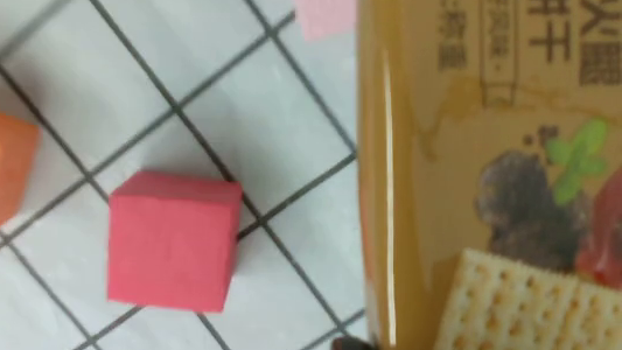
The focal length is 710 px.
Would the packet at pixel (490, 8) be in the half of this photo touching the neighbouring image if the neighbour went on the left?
No.
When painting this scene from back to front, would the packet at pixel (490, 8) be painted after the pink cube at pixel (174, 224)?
Yes.
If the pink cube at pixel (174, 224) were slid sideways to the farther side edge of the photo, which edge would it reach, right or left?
Right.
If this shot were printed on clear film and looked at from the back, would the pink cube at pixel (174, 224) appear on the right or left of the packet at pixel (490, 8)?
Right.
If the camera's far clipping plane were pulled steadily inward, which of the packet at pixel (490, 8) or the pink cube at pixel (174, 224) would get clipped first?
The pink cube.
